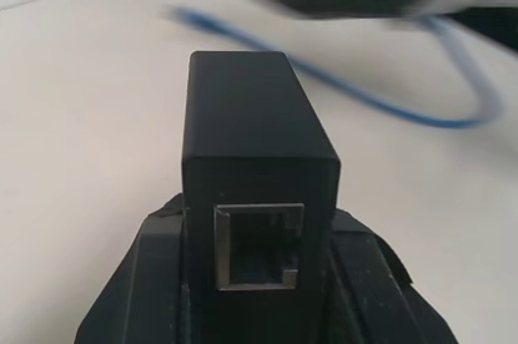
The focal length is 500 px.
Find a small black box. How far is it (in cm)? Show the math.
Position in the image: (260, 163)
Edges: (185, 248), (326, 248)
Apparent span = 326 - 185 = 141 px
Real span ≈ 1.9 cm
Depth = focal length · real span / apparent span = 500 · 1.9 / 141 = 6.7 cm
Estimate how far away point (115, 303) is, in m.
0.068
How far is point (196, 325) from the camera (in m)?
0.073
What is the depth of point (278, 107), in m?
0.080
